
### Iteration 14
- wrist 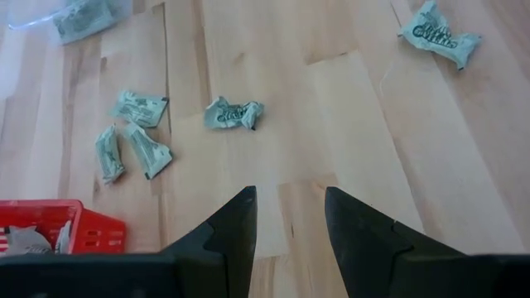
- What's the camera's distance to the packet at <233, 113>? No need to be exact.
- Roughly 22 cm from the viewpoint.

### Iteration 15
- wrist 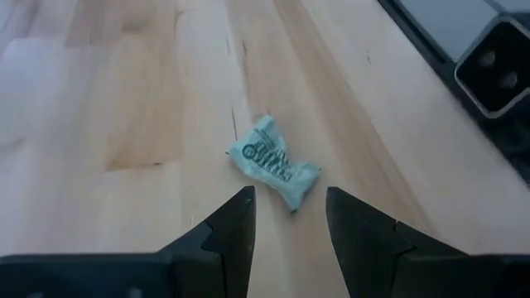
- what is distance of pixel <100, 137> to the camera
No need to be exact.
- Roughly 16 cm.

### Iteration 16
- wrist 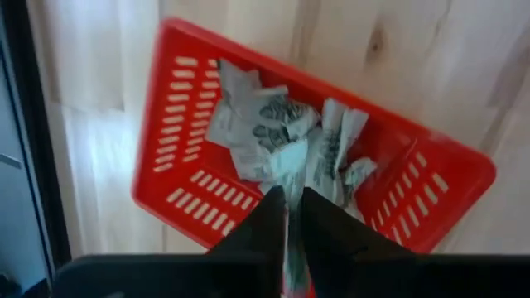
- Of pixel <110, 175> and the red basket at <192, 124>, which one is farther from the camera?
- Pixel <110, 175> is more distant.
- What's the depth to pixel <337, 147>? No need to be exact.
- Somewhere near 14 cm.
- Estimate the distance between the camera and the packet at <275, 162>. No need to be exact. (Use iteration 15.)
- I'd estimate 15 cm.
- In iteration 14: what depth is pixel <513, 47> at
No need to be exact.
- It's 18 cm away.
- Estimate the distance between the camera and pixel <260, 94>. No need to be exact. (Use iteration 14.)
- Around 23 cm.
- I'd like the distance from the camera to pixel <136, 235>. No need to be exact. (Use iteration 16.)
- The camera is 27 cm from pixel <136, 235>.
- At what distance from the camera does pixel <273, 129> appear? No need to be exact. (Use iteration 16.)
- Approximately 16 cm.
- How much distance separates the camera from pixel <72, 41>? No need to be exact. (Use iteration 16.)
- It's 22 cm away.
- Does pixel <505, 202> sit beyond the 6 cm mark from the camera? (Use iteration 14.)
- yes
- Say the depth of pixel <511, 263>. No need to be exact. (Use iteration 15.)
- I'd say 3 cm.
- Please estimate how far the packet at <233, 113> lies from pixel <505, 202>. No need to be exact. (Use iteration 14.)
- About 19 cm, straight-line.
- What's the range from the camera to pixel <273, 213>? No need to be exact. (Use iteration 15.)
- I'd say 14 cm.
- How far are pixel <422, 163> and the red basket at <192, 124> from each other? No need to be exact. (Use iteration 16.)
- Somewhere around 14 cm.
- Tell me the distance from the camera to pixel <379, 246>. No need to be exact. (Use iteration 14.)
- Approximately 6 cm.
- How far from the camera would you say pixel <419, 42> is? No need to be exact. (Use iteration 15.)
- About 21 cm from the camera.
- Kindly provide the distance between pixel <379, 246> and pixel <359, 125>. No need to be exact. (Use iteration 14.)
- My estimate is 14 cm.
